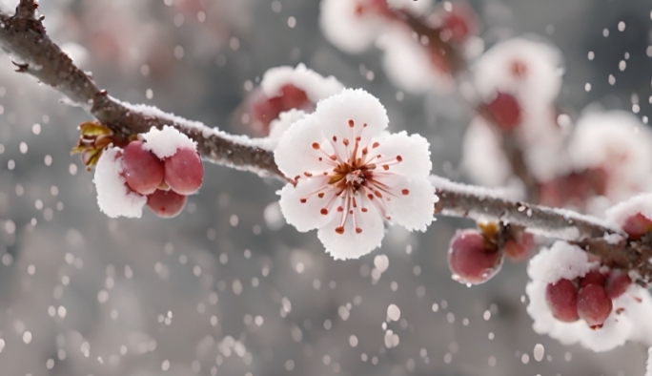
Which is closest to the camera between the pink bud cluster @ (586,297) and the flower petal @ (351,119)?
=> Comparing the pink bud cluster @ (586,297) with the flower petal @ (351,119), the nearer to the camera is the flower petal.
